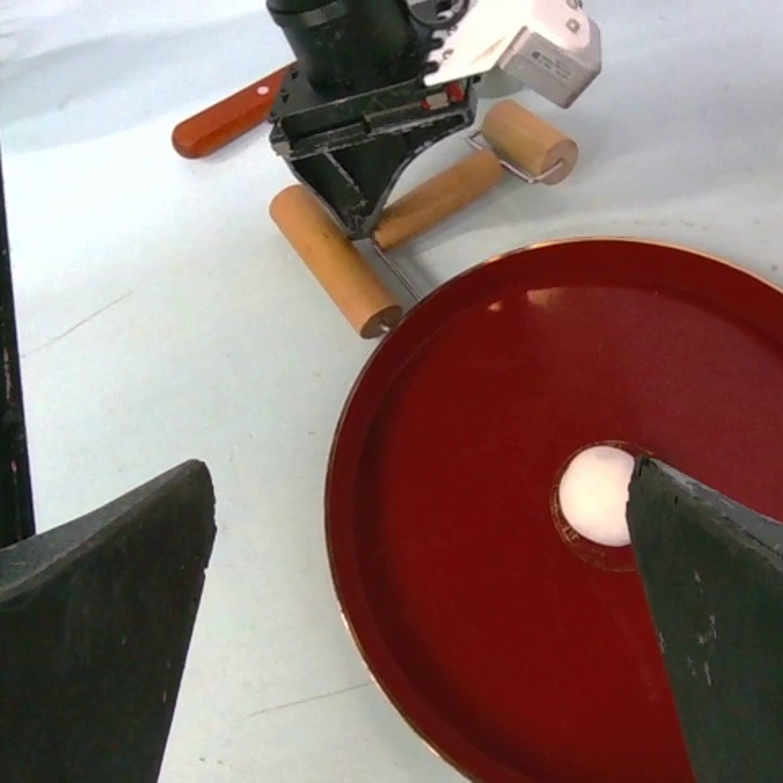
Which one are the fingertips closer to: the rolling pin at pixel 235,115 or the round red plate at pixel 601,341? the round red plate
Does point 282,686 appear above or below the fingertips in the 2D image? below
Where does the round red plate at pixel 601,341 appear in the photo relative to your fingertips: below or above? above
